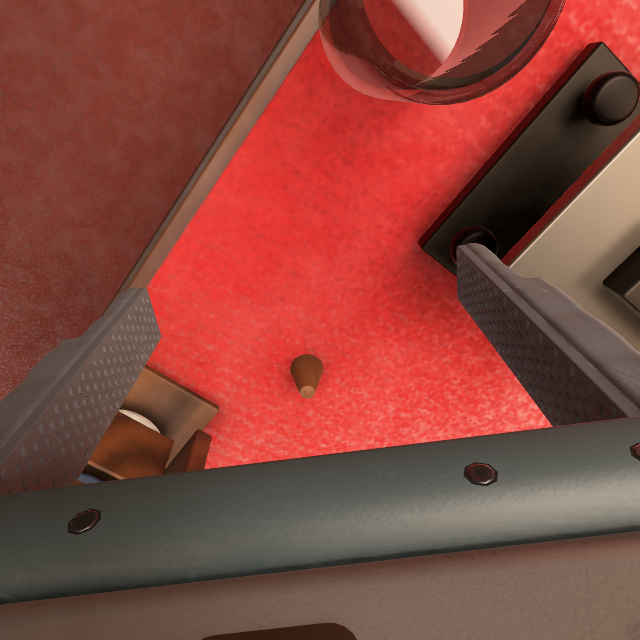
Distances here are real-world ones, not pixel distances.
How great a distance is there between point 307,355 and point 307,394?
0.108 ft

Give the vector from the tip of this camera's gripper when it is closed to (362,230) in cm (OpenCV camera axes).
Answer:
(3.4, -4.5, 10.2)

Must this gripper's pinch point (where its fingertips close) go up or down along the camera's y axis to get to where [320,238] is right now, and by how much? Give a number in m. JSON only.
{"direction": "up", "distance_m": 0.040}

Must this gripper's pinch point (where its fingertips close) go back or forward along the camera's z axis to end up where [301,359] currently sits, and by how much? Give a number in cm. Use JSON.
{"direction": "forward", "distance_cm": 13.5}

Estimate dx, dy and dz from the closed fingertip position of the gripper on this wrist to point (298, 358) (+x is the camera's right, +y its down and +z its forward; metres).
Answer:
(-0.008, 0.039, 0.137)

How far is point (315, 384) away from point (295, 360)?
27mm

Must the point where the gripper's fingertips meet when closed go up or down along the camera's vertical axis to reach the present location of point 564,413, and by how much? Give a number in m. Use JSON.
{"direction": "down", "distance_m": 0.034}

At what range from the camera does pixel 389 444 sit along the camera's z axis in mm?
383

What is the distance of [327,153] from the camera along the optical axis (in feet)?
0.948

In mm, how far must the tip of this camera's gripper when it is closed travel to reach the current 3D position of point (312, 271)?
114

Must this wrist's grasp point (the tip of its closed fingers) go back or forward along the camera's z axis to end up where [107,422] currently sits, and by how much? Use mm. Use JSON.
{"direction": "back", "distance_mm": 52}

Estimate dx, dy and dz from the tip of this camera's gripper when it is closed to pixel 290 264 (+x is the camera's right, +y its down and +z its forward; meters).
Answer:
(-0.012, -0.024, 0.109)

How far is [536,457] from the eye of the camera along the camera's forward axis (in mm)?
72

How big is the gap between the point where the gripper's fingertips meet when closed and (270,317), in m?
0.128

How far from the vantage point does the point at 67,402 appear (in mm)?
134

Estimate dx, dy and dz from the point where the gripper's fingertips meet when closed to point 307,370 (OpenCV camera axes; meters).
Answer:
(-0.002, 0.046, 0.125)

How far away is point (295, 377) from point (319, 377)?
17mm

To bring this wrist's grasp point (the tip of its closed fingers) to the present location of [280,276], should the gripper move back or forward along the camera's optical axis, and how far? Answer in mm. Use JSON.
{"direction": "forward", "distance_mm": 113}

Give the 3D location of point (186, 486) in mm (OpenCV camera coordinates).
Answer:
(-21, 26, 76)

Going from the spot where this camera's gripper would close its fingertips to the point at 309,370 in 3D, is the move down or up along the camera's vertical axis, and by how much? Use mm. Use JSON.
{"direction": "down", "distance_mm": 46}
